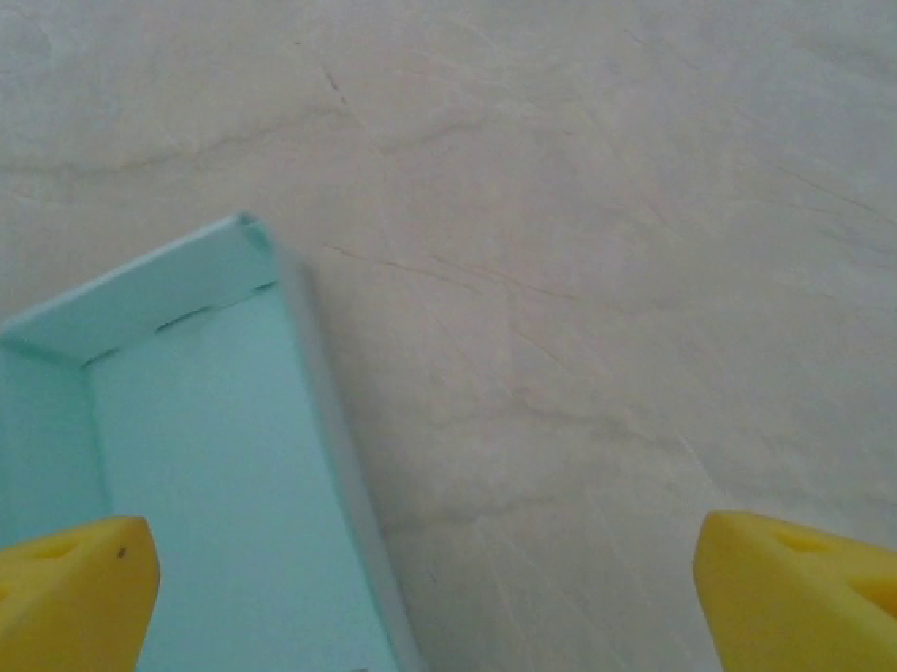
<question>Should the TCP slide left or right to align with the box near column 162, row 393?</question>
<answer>left</answer>
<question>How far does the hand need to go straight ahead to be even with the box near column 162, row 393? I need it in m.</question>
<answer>0.136</answer>
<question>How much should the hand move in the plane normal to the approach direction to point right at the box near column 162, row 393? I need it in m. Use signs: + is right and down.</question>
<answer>(-0.101, 0.063)</answer>
